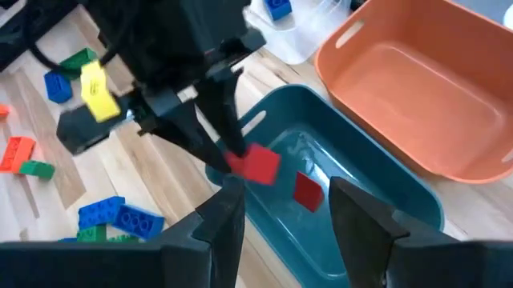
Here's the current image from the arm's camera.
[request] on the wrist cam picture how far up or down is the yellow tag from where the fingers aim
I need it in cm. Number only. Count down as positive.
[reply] -3.7
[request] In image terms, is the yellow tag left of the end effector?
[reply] yes
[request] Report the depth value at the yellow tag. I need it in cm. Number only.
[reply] 15.7
